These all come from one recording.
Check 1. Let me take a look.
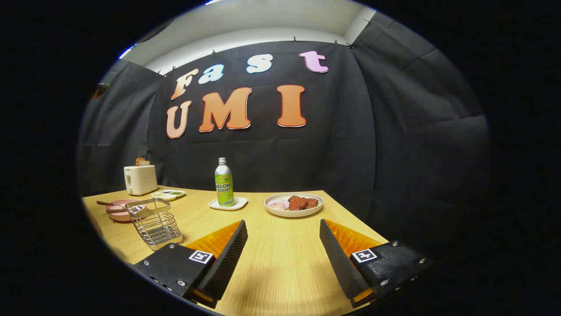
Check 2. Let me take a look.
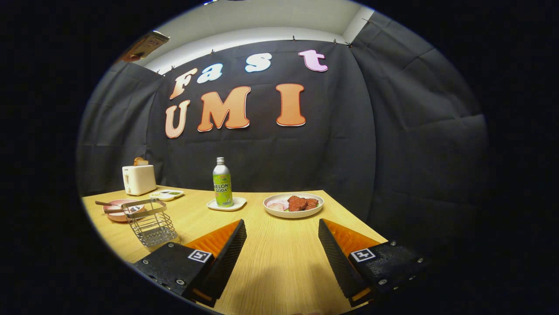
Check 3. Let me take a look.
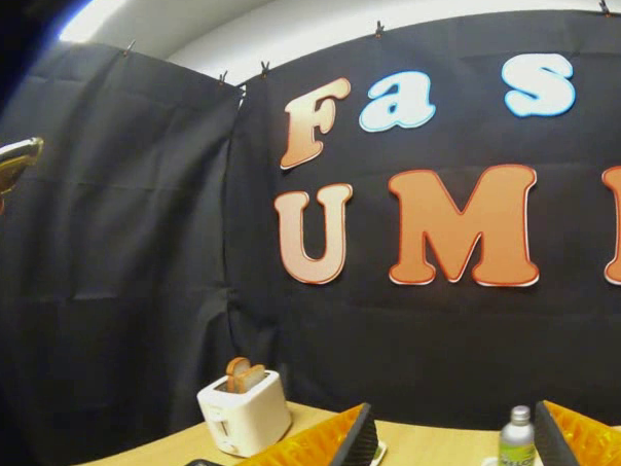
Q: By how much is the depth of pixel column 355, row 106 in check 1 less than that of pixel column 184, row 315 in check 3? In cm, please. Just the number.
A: 40.1
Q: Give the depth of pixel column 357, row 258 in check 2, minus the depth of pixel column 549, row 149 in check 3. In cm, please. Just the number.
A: -53.9
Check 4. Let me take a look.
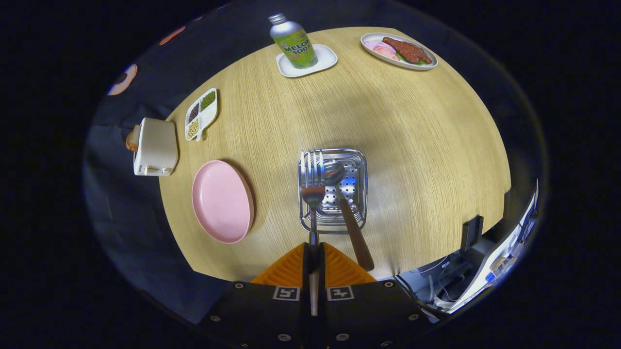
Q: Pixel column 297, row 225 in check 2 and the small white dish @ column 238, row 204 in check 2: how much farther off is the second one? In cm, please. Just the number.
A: 15.9
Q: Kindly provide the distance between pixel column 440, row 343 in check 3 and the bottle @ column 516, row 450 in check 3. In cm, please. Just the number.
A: 42.3
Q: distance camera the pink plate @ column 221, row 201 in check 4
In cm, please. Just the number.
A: 32.8
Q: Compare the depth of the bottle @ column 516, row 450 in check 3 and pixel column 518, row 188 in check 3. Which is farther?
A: pixel column 518, row 188 in check 3
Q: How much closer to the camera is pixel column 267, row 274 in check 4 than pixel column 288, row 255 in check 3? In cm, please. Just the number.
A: 98.2
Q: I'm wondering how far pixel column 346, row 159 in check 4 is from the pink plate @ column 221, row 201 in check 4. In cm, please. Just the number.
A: 29.7
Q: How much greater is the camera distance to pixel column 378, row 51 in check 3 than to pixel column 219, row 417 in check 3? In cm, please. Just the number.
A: 42.7
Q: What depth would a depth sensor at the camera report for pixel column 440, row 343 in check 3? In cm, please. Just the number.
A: 73.6
